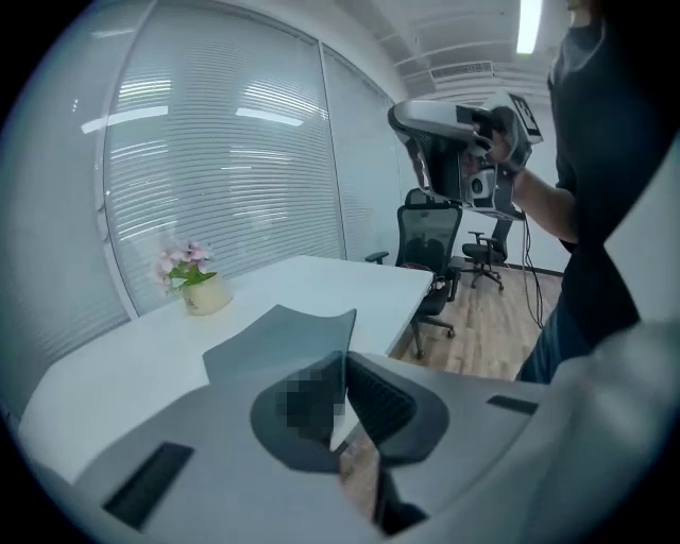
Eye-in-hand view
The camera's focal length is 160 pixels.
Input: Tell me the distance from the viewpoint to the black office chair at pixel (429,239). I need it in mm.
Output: 1093mm
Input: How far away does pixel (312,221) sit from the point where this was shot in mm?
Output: 818mm
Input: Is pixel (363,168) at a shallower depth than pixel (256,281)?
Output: no
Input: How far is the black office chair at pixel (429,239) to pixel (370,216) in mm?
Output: 486mm
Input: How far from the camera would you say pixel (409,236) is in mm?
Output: 1198mm
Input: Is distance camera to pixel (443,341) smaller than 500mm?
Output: no
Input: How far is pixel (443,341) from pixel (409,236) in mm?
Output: 855mm
